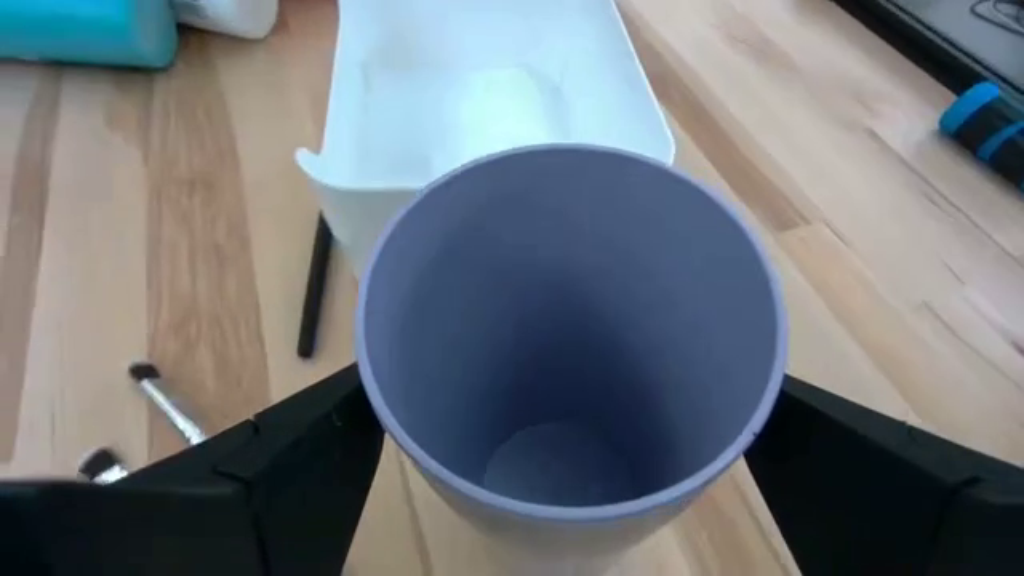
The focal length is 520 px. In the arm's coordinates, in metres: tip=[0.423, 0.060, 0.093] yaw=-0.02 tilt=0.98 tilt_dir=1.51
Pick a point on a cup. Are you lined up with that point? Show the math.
Cup: at (568, 335)
Spot straight below the gripper: (530, 479)
Gap right in the image ≈ 0.007 m
Gap up in the image ≈ 0.027 m
Image right, in the arm's axes = (cos(yaw), sin(yaw)) = (cos(-0.02), sin(-0.02)) = (1.000, -0.020)
Image up, in the arm's axes = (-sin(yaw), cos(yaw)) = (0.020, 1.000)
Move = gap right × image right + gap up × image up = 0.007 × (1.000, -0.020) + 0.027 × (0.020, 1.000) = (0.008, 0.027) m
Goal = tip + move = (0.423, 0.060) + (0.008, 0.027) = (0.431, 0.087) m
Distance to move = √(0.008² + 0.027²) = 0.028 m
Lined up (within 0.02 m)? 0.028 ≥ 0.02, so no
